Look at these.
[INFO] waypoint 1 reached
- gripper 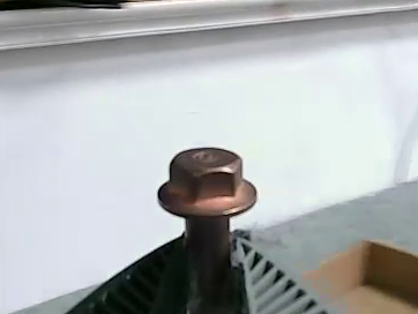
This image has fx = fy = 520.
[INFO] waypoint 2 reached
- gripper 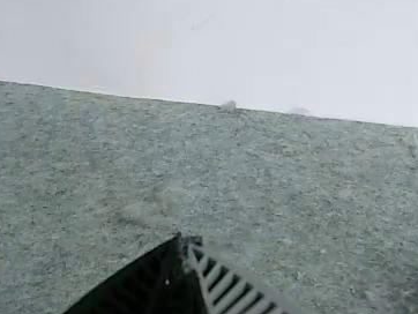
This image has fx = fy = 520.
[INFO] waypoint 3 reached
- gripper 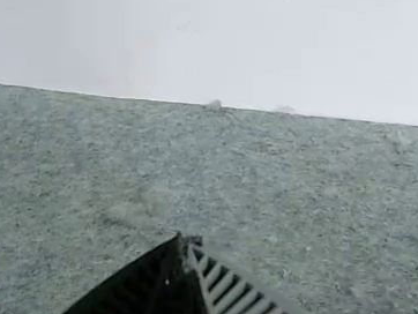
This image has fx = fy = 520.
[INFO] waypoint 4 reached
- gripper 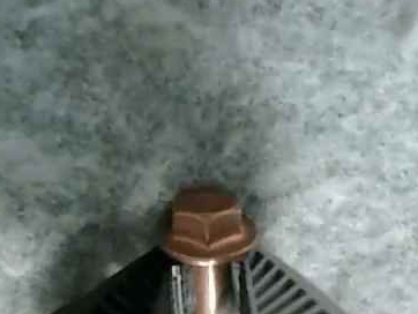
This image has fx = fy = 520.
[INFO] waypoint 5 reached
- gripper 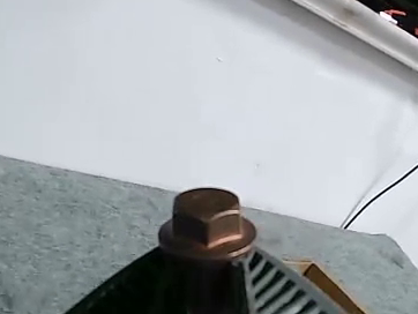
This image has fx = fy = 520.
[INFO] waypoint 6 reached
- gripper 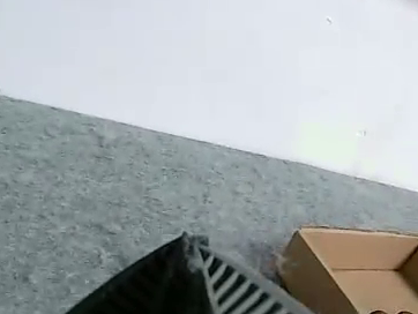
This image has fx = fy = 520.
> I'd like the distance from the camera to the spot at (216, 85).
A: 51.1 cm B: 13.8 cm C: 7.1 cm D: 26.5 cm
A
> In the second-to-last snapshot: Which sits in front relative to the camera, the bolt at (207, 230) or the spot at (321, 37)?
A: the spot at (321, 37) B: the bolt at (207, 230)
B
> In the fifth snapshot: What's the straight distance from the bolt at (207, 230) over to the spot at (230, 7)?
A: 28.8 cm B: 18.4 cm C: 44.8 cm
C
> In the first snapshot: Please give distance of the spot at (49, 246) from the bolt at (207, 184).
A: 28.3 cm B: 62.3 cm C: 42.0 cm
C
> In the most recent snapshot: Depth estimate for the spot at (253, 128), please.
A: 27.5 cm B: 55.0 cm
B
